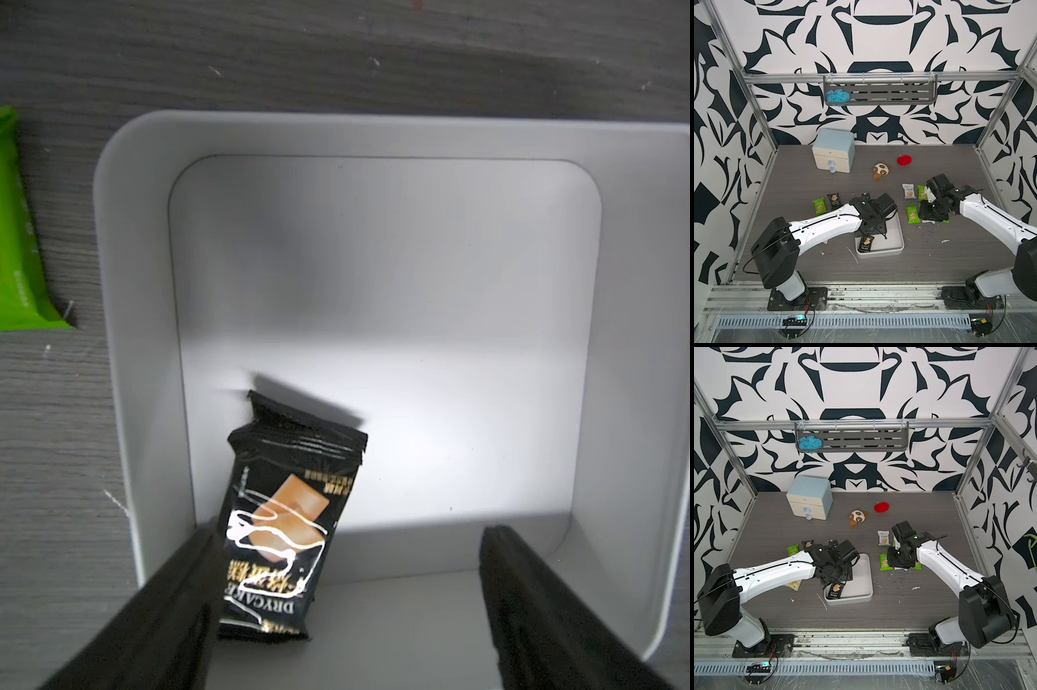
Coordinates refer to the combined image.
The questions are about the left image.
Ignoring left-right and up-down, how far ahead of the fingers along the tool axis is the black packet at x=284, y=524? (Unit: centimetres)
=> ~4 cm
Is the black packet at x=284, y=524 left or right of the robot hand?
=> left
